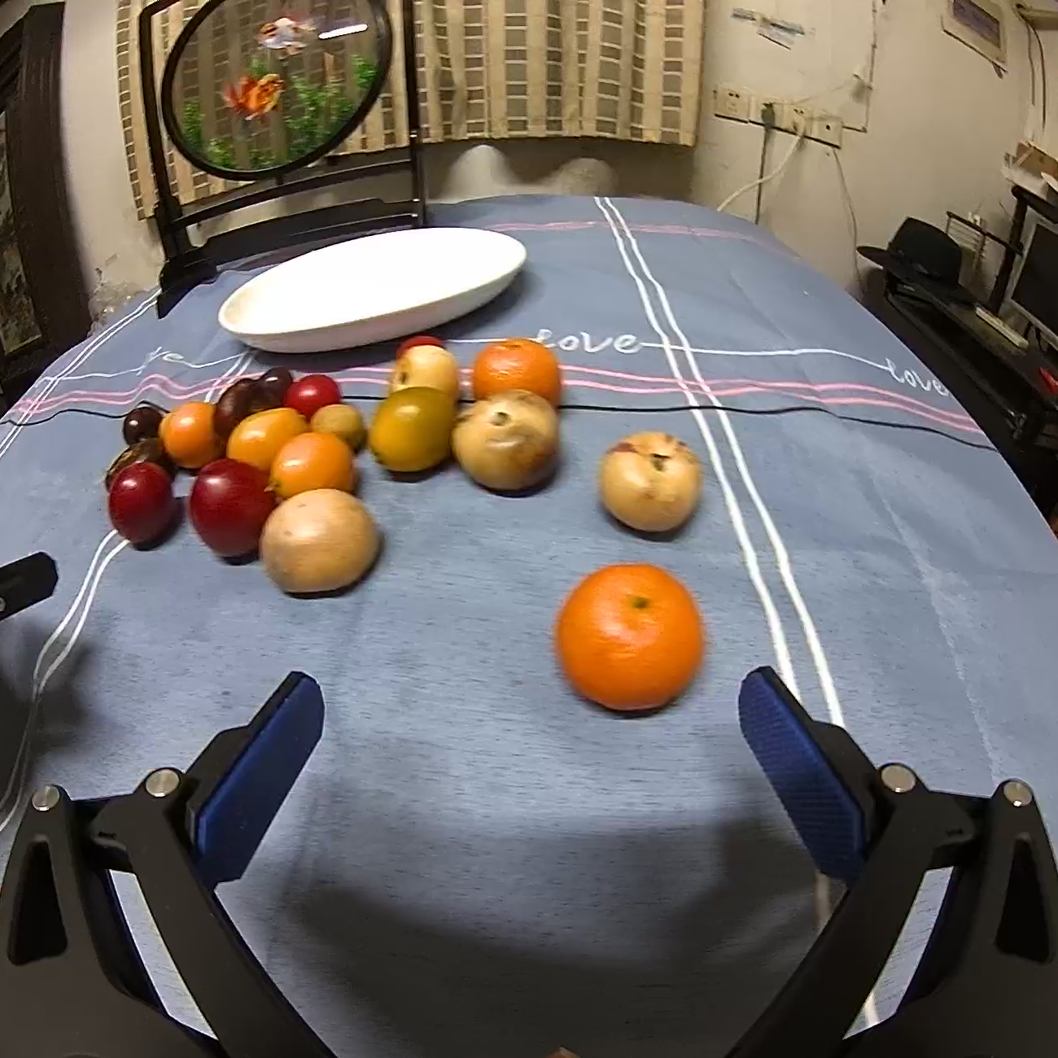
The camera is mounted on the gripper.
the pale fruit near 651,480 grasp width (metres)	0.040
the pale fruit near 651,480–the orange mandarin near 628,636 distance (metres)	0.071
